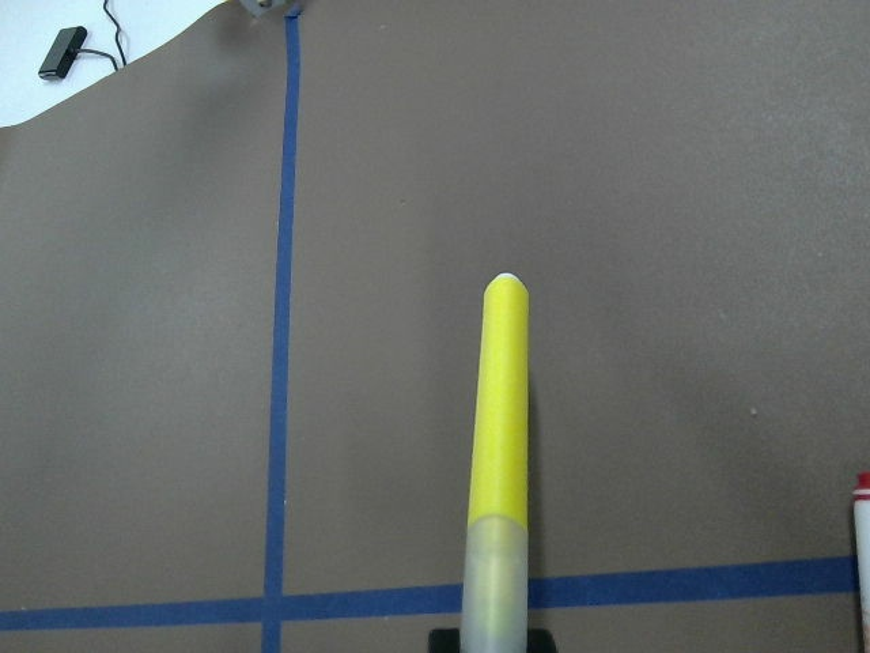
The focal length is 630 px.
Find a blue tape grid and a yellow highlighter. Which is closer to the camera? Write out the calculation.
Blue tape grid: pixel (820, 574), depth ≈ 19.0 cm
Yellow highlighter: pixel (496, 544), depth ≈ 15.2 cm
Comparison: 15.2 < 19.0
Closer: yellow highlighter
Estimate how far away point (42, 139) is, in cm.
52.2
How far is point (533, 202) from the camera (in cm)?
28.4
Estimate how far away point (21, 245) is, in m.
0.477
